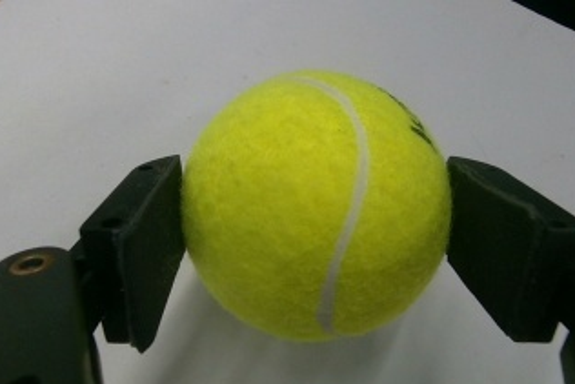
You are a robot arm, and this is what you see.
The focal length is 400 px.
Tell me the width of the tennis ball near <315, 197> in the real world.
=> about 5.6 cm
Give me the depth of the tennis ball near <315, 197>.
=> about 6.6 cm
